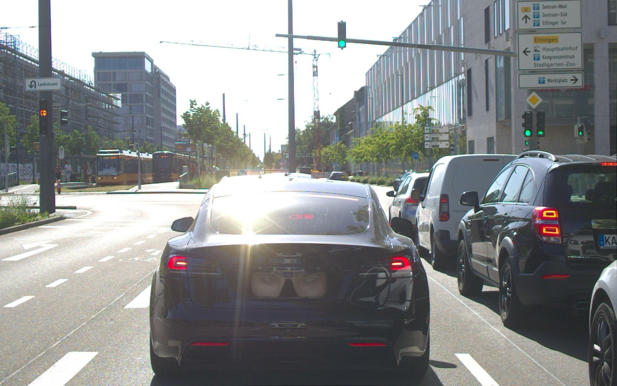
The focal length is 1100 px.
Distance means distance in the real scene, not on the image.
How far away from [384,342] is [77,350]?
324 centimetres

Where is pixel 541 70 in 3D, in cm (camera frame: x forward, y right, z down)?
(3467, 741, -371)

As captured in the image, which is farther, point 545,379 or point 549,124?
point 549,124

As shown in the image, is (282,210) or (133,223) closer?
(282,210)

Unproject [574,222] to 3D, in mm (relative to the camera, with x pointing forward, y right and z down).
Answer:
(9865, 2402, 293)

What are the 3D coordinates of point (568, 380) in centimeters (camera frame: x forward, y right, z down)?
(818, 195, 141)

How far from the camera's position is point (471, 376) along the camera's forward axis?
8.27m

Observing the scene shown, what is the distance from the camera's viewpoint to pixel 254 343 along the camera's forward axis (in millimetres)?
7004

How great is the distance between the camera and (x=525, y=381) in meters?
8.12

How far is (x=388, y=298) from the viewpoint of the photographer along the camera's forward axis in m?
7.13

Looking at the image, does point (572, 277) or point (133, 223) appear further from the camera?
point (133, 223)

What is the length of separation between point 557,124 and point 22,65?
47.9 metres

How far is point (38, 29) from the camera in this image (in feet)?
111

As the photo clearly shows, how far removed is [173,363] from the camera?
7.60 metres

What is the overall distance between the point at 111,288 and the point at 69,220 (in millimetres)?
16404

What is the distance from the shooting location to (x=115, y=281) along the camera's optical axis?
14845 millimetres

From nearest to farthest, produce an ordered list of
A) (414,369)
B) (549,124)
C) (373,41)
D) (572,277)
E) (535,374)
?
1. (414,369)
2. (535,374)
3. (572,277)
4. (373,41)
5. (549,124)

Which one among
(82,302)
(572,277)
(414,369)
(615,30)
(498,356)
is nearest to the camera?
(414,369)

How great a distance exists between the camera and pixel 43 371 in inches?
327

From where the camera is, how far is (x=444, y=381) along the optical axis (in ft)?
26.4

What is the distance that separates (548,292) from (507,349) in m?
0.75

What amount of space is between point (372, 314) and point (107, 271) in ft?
31.9

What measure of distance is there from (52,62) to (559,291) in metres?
27.0
